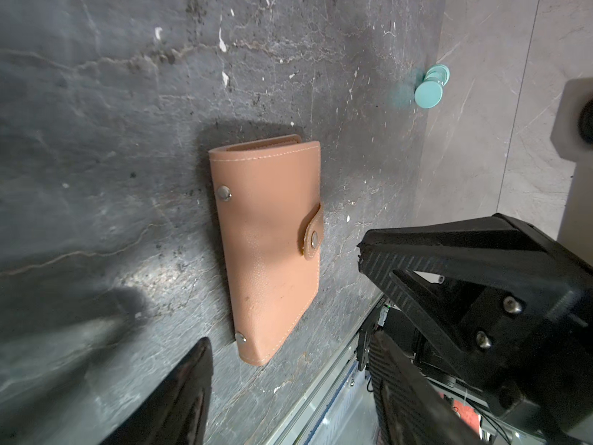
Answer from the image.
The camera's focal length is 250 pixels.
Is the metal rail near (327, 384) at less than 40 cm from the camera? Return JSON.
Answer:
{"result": true}
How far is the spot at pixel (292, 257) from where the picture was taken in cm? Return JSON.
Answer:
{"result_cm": 14.3}
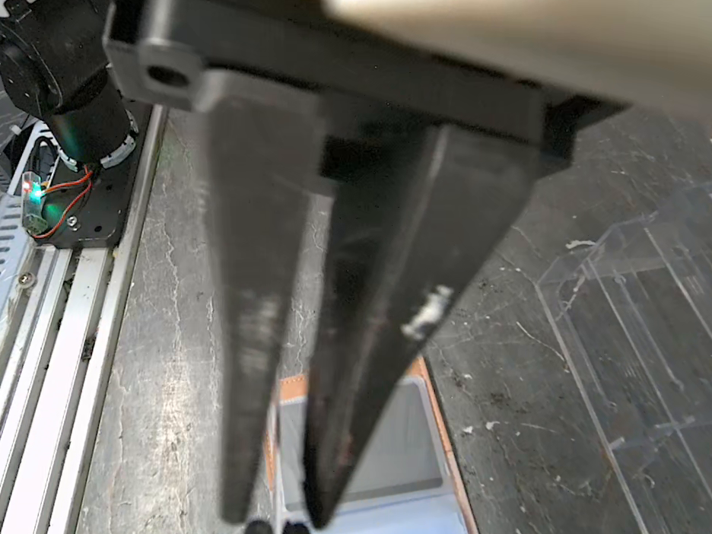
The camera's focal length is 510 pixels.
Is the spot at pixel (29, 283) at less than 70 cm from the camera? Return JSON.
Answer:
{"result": true}
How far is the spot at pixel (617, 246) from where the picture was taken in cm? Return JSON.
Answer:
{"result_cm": 37.3}
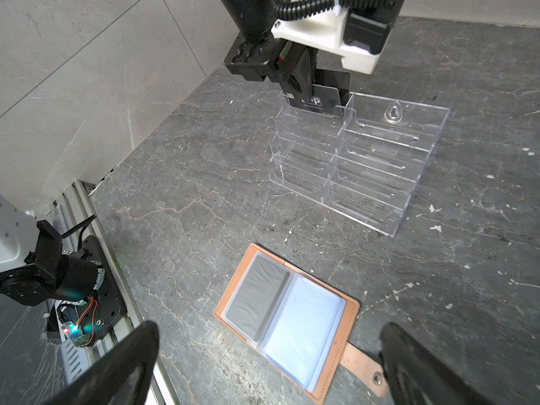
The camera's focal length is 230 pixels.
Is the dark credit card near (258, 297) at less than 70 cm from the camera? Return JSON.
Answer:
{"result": true}
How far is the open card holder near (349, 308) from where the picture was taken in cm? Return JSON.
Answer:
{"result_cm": 25.7}
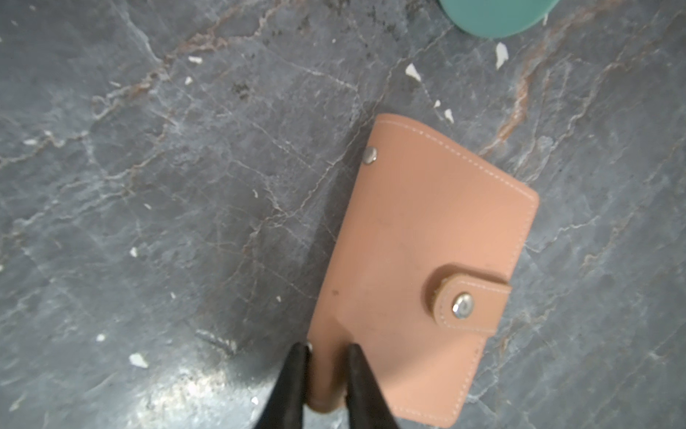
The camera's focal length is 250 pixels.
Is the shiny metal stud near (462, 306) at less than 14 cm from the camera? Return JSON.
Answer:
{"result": true}
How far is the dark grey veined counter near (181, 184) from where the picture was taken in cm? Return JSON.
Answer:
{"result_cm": 8.7}
